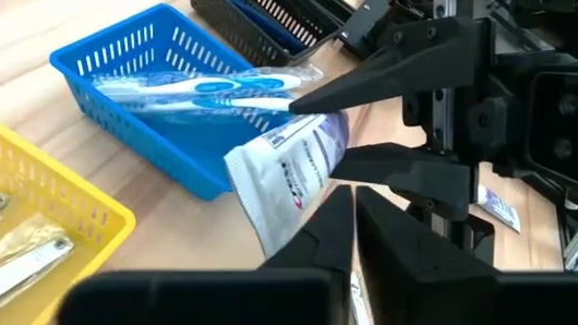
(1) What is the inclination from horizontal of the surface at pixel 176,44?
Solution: 78 deg
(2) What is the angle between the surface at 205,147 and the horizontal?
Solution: 2 deg
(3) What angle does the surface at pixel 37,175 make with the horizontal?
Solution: 80 deg
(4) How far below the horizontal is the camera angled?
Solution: 51 deg
